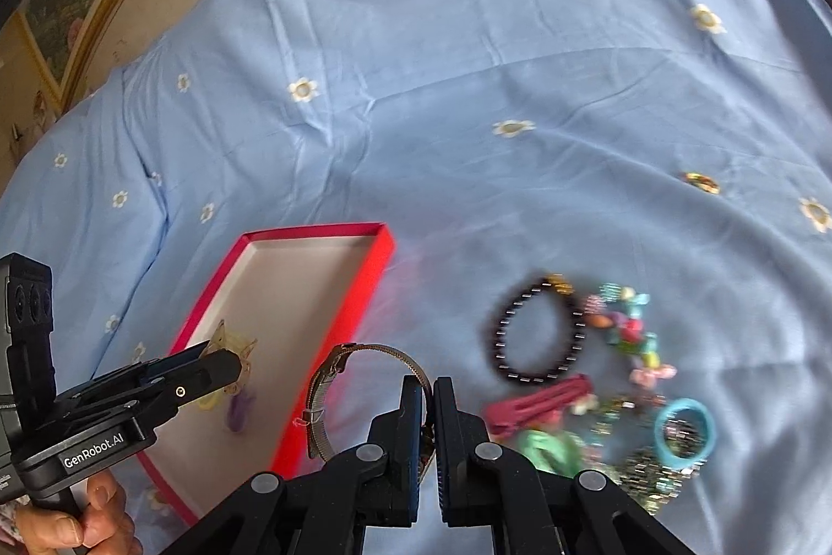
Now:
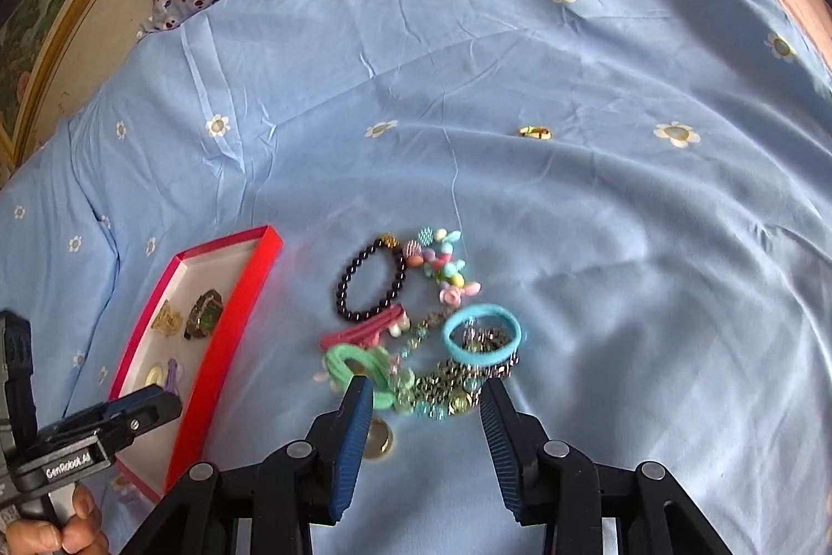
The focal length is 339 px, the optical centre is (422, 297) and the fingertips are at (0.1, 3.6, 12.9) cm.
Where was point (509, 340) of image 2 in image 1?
[702, 439]
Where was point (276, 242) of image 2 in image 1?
[388, 245]
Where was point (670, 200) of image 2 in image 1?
[827, 301]
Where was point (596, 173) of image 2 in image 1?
[771, 255]
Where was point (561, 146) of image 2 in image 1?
[734, 210]
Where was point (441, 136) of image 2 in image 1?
[601, 159]
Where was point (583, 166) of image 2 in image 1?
[760, 242]
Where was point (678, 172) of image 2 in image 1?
[826, 266]
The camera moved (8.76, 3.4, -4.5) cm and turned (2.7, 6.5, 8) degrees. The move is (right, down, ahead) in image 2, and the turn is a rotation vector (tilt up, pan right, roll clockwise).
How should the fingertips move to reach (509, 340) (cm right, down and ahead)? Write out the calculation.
Same point in image 1: (702, 439)
Lens distortion: too large to triangulate
Depth by eye ≈ 17.2 cm
Right of the camera = (x - centre x) · depth / focal length = (509 - 422) · 17.2 / 339 = 4.4 cm
Down from the camera = (y - centre y) · depth / focal length = (340 - 297) · 17.2 / 339 = 2.2 cm
Offset = (right, down, depth) - fingertips = (4.4, 2.2, 17.2) - (0.1, 3.6, 12.9) = (4.3, -1.4, 4.3) cm
Between the fingers? no
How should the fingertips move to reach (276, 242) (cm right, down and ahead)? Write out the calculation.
Same point in image 1: (388, 245)
Lens distortion: too large to triangulate
Depth by eye ≈ 32.6 cm
Right of the camera ≈ -15.2 cm
Down from the camera ≈ -5.7 cm
Offset = (right, down, depth) - fingertips = (-15.2, -5.7, 32.6) - (0.1, 3.6, 12.9) = (-15.3, -9.3, 19.7) cm
Between the fingers? no
